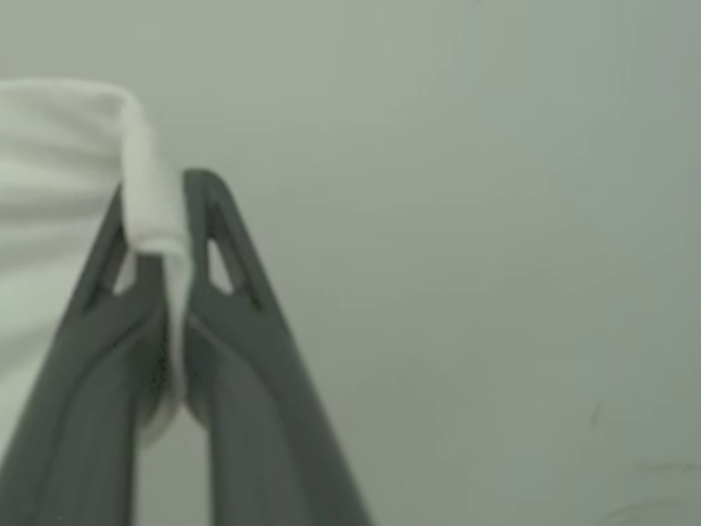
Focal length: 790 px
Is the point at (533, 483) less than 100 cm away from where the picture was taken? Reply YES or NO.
YES
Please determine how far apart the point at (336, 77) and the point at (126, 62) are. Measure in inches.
approx. 3 in
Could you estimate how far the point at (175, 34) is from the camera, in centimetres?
approx. 25 cm
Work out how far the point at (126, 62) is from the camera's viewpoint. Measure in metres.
approx. 0.25 m
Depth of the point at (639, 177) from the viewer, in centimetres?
approx. 34 cm
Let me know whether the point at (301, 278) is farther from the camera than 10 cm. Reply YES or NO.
YES
